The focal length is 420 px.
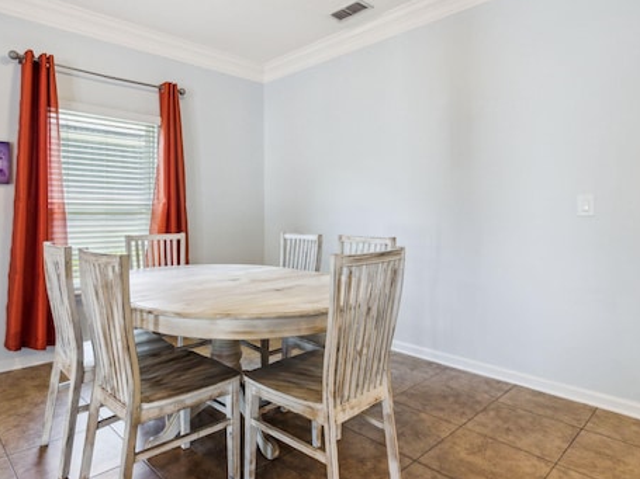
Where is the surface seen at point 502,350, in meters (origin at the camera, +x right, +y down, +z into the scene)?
(1.17, 0.71, 2.74)

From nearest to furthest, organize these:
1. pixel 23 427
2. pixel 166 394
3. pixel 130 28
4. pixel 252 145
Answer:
pixel 166 394
pixel 23 427
pixel 130 28
pixel 252 145

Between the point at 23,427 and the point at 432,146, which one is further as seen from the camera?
the point at 432,146

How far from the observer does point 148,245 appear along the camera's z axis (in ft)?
9.99

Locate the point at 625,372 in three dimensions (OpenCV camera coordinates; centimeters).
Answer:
(162, 70, 229)

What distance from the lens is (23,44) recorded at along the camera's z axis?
2.75 meters

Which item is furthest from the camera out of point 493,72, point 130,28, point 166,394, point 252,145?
point 252,145

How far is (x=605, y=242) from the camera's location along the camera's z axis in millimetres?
2311

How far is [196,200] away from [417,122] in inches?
81.2

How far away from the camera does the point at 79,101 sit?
302cm

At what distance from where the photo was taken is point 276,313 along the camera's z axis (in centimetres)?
149

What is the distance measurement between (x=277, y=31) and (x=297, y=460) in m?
3.08

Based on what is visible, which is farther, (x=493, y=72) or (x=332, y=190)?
(x=332, y=190)

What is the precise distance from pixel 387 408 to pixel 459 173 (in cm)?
178

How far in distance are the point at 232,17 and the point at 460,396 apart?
10.1 feet

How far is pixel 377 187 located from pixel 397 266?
1.82 metres

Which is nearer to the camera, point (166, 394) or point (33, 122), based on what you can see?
point (166, 394)

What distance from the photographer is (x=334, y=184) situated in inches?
144

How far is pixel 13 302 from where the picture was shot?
2.69m

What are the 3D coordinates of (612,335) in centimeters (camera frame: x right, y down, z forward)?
(158, 51, 232)

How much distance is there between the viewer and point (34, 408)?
7.56ft

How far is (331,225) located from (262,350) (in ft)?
5.57

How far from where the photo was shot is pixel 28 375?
2757 mm
